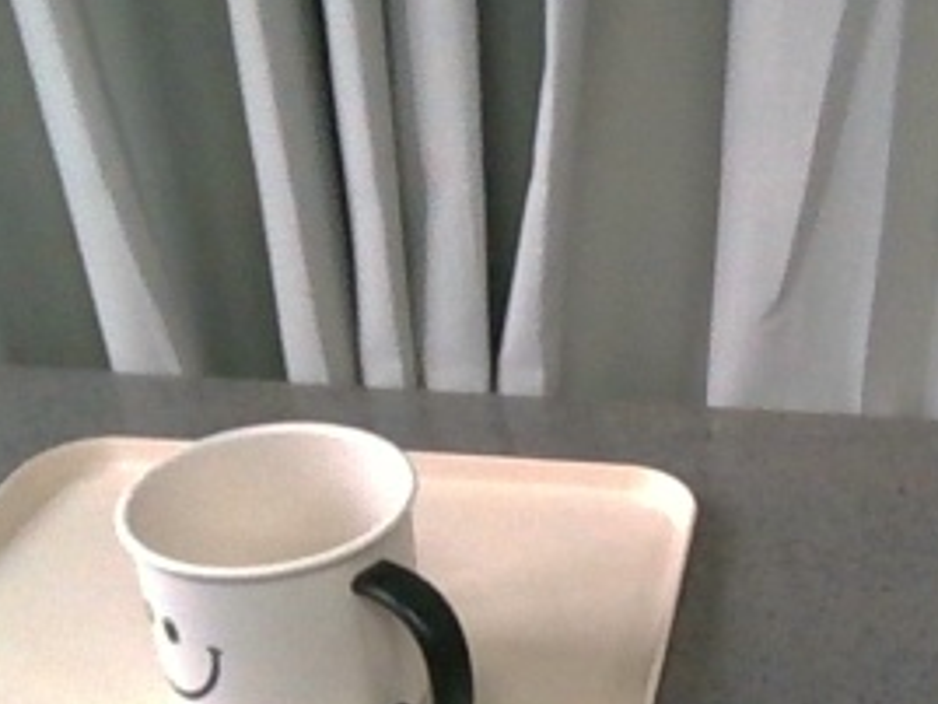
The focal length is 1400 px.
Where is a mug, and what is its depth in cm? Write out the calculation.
Position in the image: (306, 642)
Edges: (154, 641), (409, 565)
Apparent size = √((409 − 154)² + (641 − 565)²) = 266 px
Actual size ≈ 8.0 cm
Distance = focal length × actual size ÷ apparent size = 1400 × 8.0 ÷ 266 = 42.1 cm
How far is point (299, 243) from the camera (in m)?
0.669
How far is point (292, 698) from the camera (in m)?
0.429
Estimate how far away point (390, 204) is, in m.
0.653
